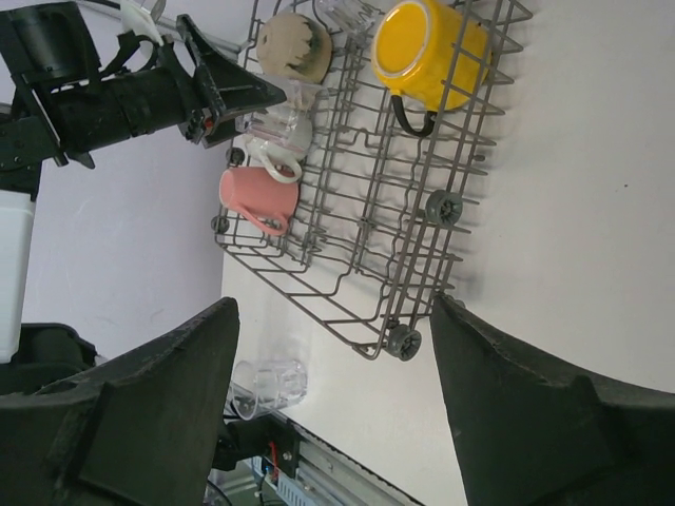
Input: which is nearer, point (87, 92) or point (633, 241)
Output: The nearer one is point (633, 241).
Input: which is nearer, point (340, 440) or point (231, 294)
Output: The nearer one is point (340, 440).
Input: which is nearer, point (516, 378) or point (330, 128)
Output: The nearer one is point (516, 378).
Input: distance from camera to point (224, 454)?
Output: 627 millimetres from the camera.
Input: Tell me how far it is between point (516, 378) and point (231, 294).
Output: About 828 millimetres, straight-line.
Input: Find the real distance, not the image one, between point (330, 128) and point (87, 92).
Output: I'd say 326 millimetres.
